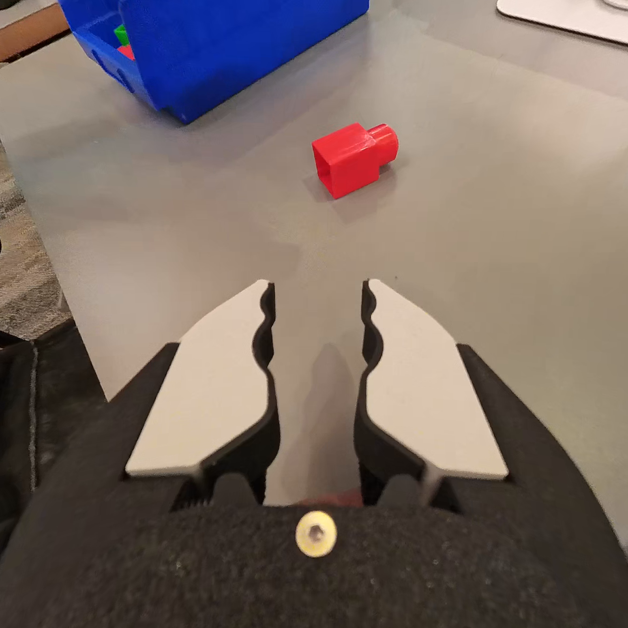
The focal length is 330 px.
<question>Between the grey table @ (521, 213) and the spot at pixel (83, 476), which is further from where the shot was taken?
(A) the spot at pixel (83, 476)
(B) the grey table @ (521, 213)</question>
<answer>B</answer>
<question>Camera distance of the spot at pixel (613, 4)?
(A) 28.7 centimetres
(B) 18.0 centimetres
(C) 45.7 centimetres
(D) 11.3 centimetres</question>
<answer>A</answer>
<question>Checking: how far is the blue bin @ (234, 16) from my camera right now?
(A) 48.6 centimetres
(B) 29.2 centimetres</question>
<answer>B</answer>
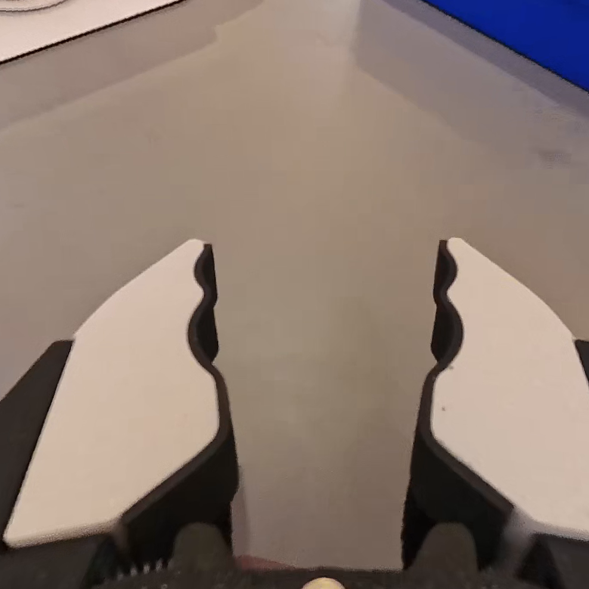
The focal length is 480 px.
<question>Between the spot at pixel (126, 48) and the spot at pixel (121, 459), which is further from where the shot was taken?
(A) the spot at pixel (121, 459)
(B) the spot at pixel (126, 48)</question>
<answer>B</answer>
<question>Camera distance of the spot at pixel (111, 130)?
(A) 30.6 centimetres
(B) 10.2 centimetres
(C) 17.7 centimetres</question>
<answer>A</answer>
<question>Checking: how far is the spot at pixel (346, 349) from my camera right now?
(A) 12.8 centimetres
(B) 22.4 centimetres</question>
<answer>B</answer>
